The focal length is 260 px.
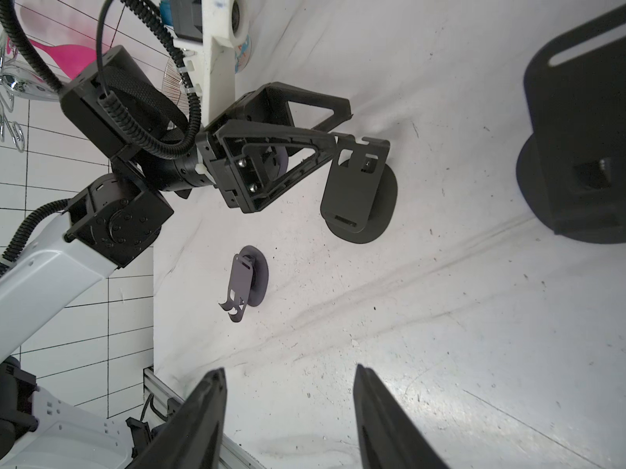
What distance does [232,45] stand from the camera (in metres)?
0.18

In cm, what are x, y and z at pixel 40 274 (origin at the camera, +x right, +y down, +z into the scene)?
(-24.0, 3.2, 20.7)

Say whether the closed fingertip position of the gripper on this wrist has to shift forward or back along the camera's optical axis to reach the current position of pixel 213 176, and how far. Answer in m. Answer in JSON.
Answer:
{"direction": "forward", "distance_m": 0.126}

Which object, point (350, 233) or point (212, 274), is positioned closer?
point (350, 233)

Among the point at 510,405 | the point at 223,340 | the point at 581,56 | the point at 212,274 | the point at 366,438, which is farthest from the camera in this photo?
the point at 212,274

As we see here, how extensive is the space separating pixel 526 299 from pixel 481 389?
0.230 feet

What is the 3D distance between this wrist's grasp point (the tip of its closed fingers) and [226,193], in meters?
0.15

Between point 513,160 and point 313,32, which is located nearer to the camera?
point 513,160

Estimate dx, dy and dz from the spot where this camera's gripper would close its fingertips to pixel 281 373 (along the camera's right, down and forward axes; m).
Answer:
(-0.034, 0.121, 0.250)

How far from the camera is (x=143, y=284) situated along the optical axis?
0.73 metres

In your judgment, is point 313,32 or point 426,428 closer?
point 426,428

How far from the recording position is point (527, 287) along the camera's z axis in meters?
0.20

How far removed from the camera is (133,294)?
0.71m

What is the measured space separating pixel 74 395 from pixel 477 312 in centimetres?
86.8

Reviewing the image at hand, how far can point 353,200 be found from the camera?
263mm

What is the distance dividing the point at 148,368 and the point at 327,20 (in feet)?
2.87

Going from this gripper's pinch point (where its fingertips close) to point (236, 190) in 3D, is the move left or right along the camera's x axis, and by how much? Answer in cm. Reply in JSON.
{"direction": "left", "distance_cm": 5.2}

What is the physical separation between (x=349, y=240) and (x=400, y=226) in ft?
0.18

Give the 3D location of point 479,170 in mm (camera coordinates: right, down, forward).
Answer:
(126, -46, 216)

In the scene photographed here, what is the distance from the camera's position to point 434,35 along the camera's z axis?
242 millimetres

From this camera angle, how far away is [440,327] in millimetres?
228

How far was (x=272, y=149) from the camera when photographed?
8.04 inches

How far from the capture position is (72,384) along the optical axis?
591mm

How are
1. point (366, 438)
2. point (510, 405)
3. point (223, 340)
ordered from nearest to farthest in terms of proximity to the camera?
point (366, 438) → point (510, 405) → point (223, 340)

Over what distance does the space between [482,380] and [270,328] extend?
24.2 centimetres

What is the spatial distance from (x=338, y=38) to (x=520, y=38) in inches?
6.99

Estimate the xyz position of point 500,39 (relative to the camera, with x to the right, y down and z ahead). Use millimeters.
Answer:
(139, -136, 212)
